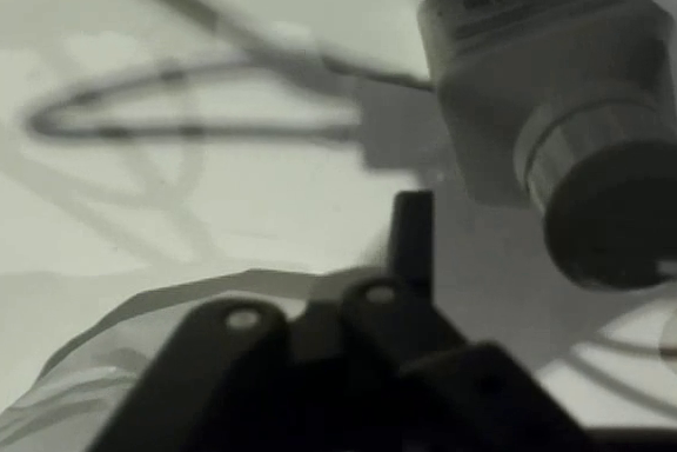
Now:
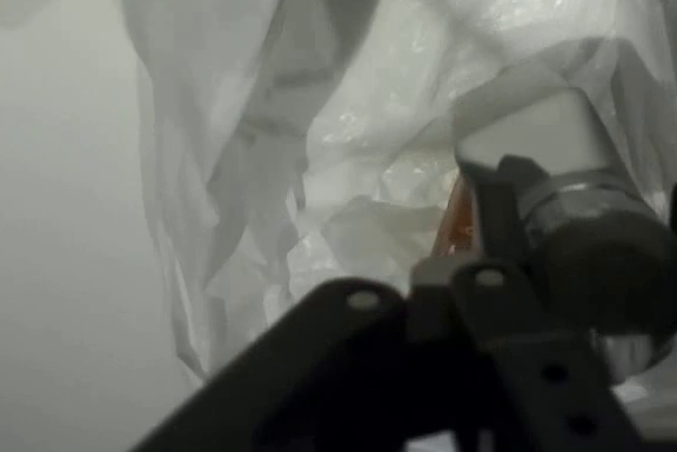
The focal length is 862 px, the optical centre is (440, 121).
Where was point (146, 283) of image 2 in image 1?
out of view
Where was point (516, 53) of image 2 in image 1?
out of view
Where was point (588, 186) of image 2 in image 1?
moved
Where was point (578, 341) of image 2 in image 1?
on the gripper
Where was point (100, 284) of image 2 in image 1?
out of view
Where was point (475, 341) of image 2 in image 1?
on the gripper
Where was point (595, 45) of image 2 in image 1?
out of view
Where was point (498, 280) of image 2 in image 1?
on the gripper
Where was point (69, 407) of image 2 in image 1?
out of view
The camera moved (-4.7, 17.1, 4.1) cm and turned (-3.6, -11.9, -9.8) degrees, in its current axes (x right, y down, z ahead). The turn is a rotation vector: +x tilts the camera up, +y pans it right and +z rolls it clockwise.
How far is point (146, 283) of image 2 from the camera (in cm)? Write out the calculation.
Match in image 1: out of view, so can't triangulate
Estimated depth: about 41.9 cm
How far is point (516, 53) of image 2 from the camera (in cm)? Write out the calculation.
Match in image 1: out of view, so can't triangulate
Estimated depth: about 31.0 cm
